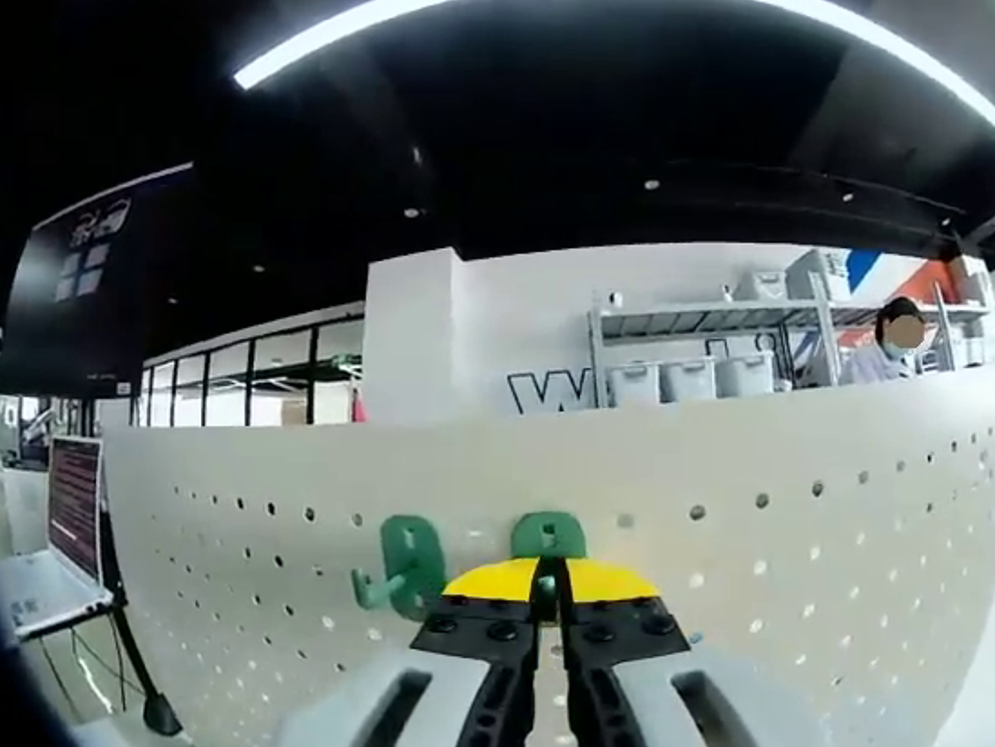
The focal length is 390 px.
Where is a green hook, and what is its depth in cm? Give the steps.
Pixel: (548, 535)
Edges: (511, 534), (584, 534)
Apparent span = 584 - 511 = 73 px
Real span ≈ 2.4 cm
Depth = focal length · real span / apparent span = 390 · 2.4 / 73 = 12.8 cm
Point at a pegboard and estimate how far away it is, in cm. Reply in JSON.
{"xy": [812, 532], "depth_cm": 11.1}
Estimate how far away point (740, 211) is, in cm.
242.8
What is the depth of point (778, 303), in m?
2.107
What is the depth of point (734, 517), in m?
0.116
